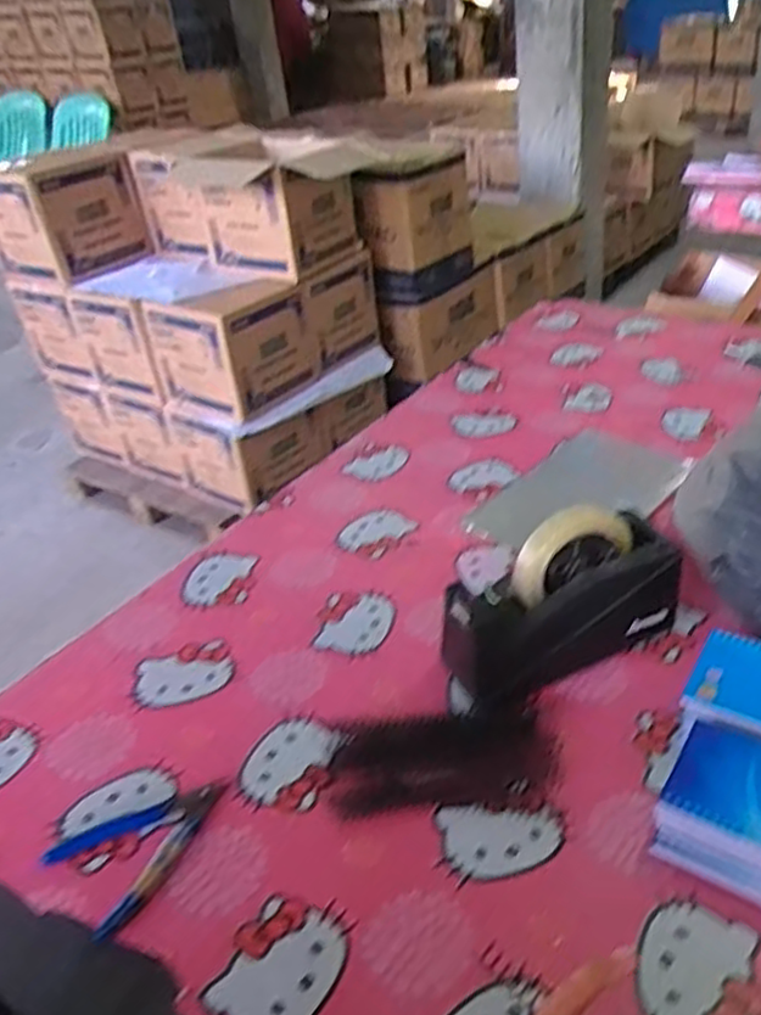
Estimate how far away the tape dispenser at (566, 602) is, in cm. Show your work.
Opposite edges: (442, 660), (679, 548)
True size parallel to the image plane ~ 21.9 cm
Size in the image = sqrt((679 - 442)**2 + (660 - 548)**2) = 262 px
Focal length ~ 790 px
Distance = focal length * true size / size in the image = 790 * 21.9 / 262 = 66.0 cm
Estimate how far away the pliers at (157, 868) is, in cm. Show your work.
Opposite edges: (222, 784), (93, 937)
True size parallel to the image plane ~ 14.0 cm
Size in the image = sqrt((222 - 93)**2 + (937 - 784)**2) = 200 px
Distance = focal length * true size / size in the image = 790 * 14.0 / 200 = 55.3 cm
